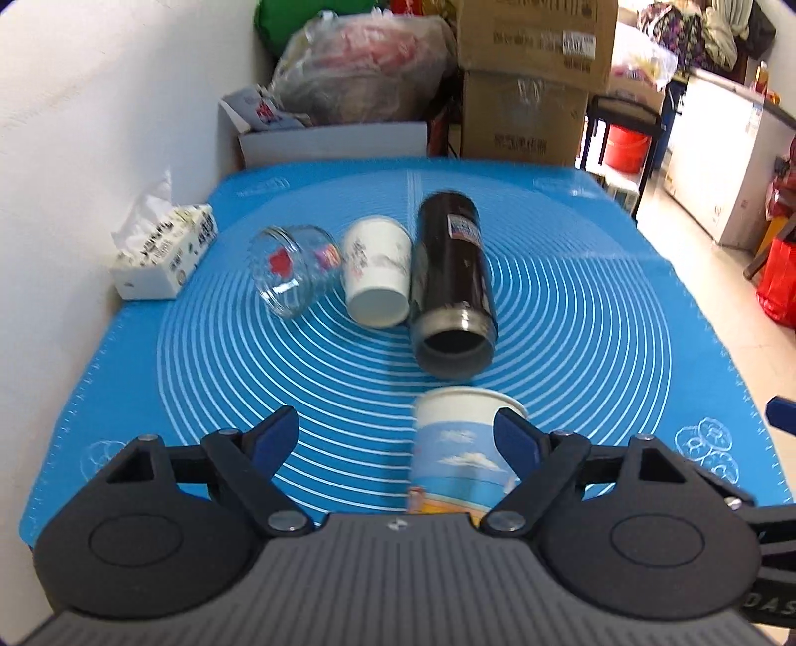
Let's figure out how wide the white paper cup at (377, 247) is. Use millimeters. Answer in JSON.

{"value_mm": 55}

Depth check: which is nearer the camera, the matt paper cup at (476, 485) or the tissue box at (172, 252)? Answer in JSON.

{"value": "matt paper cup"}

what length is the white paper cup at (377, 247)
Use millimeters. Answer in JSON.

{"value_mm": 100}

